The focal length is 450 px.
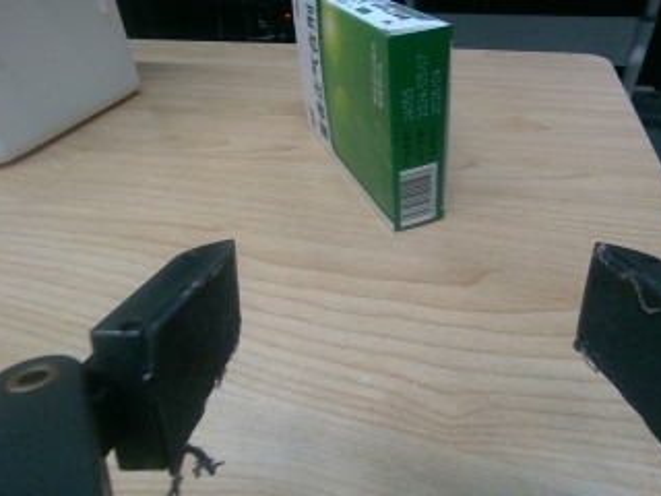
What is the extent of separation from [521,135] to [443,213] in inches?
4.59

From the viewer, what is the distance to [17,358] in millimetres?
178

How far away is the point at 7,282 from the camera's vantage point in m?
0.216

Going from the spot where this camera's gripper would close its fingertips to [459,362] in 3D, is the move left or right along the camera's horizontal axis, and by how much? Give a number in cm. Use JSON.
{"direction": "right", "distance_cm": 2.9}

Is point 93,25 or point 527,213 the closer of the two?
point 527,213

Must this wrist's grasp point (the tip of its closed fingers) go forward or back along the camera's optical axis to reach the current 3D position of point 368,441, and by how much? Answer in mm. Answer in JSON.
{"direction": "forward", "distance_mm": 27}

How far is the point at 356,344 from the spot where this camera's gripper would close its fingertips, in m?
0.065

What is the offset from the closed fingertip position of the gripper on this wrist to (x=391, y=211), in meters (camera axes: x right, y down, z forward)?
(0.012, -0.024, 0.105)

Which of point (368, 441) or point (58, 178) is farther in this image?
point (58, 178)

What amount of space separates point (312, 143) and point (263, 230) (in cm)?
10.0

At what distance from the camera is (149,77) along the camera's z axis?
1.463 feet

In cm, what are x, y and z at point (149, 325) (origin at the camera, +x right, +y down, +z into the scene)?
(-2.6, 1.1, 6.6)

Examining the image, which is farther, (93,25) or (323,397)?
(93,25)

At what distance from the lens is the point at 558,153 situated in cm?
26.9

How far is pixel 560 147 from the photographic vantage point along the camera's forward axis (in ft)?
0.902

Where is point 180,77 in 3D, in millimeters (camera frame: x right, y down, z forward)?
(-142, -163, 441)

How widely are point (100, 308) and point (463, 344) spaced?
0.150 meters

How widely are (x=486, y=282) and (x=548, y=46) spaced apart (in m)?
1.693

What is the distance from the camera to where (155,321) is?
6.7 centimetres

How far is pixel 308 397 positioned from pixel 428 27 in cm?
14.1

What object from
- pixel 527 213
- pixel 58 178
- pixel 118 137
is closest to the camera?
pixel 527 213

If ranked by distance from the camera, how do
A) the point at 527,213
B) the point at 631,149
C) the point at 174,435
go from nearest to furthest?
the point at 174,435, the point at 527,213, the point at 631,149

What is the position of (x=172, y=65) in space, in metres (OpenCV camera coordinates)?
(-0.162, -0.189, 0.476)

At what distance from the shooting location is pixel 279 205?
248mm

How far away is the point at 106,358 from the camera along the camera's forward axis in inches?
2.59

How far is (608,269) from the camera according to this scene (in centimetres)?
8.2

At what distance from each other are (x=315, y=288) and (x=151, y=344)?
13.1 centimetres
